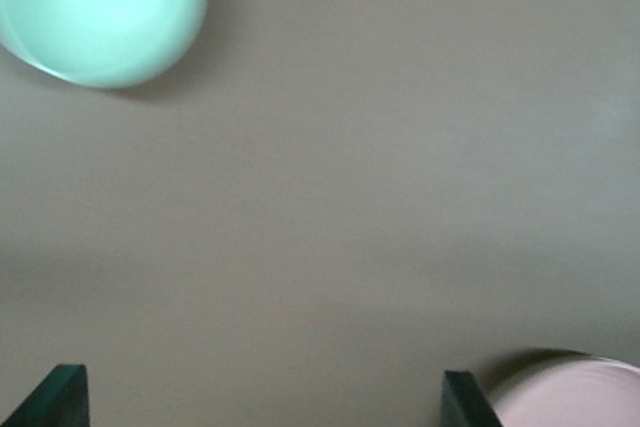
> How far does the pale pink plate at <608, 424> sit from the gripper fingertips?
[A] 6.2 in
[B] 16.4 in
[C] 10.1 in
[D] 26.6 in
[B] 16.4 in
